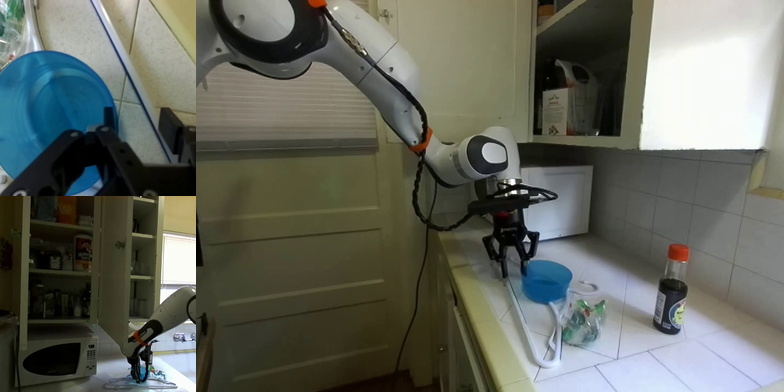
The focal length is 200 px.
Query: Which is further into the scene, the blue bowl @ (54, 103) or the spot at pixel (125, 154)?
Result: The blue bowl @ (54, 103).
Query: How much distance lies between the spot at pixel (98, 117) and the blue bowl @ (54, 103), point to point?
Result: 48 millimetres.
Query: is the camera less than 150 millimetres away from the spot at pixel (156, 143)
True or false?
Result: False.
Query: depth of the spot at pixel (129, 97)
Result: 199 millimetres.
